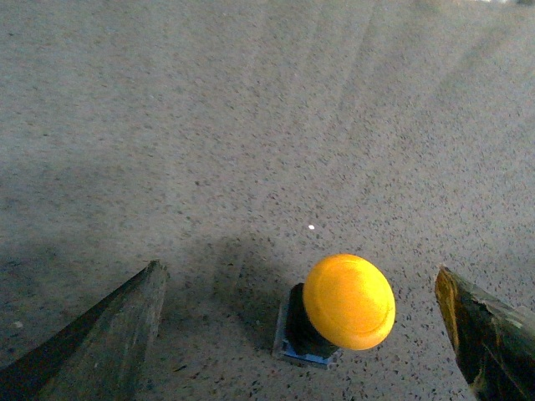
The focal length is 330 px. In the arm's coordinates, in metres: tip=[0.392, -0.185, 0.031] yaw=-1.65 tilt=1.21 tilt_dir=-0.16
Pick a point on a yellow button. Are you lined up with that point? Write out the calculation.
Yellow button: at (349, 302)
Spot straight below the gripper: (240, 357)
Error right in the picture: about 0.029 m
Error up in the picture: about 0.005 m
Picture right, in the arm's axes = (cos(yaw), sin(yaw)) = (cos(-1.65), sin(-1.65)) = (-0.079, -0.997)
Picture up, in the arm's axes = (-sin(yaw), cos(yaw)) = (0.997, -0.079)
Move = error right * picture right + error up * picture up = 0.029 * (-0.079, -0.997) + 0.005 * (0.997, -0.079) = (0.003, -0.029) m
Goal = tip + move = (0.392, -0.185) + (0.003, -0.029) = (0.395, -0.214) m
Length of the move = sqrt(0.003^2 + (-0.029)^2) = 0.029 m
Lined up (within 0.02 m)? 0.029 >= 0.02, so no
